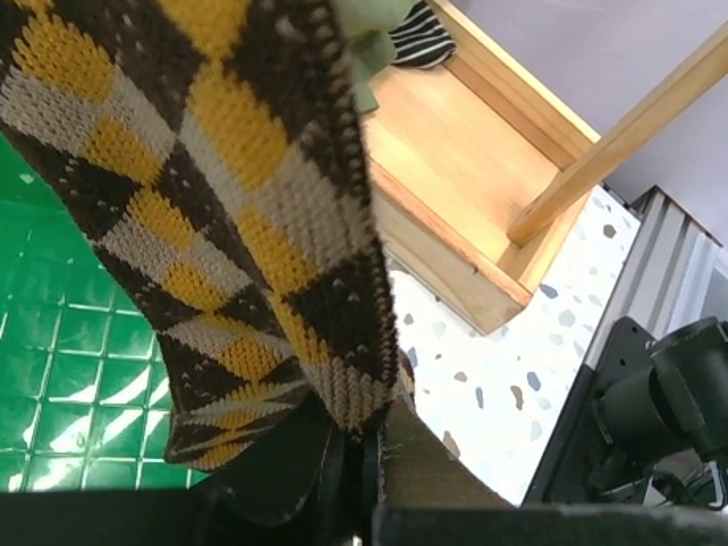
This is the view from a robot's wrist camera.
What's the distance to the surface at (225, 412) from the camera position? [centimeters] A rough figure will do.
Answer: ~17 cm
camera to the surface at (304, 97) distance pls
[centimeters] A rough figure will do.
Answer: ~6 cm
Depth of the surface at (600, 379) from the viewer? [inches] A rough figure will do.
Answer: ~19 in
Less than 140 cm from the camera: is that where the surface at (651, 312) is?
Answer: Yep
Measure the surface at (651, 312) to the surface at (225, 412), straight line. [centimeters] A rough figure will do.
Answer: ~49 cm
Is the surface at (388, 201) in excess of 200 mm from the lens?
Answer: Yep
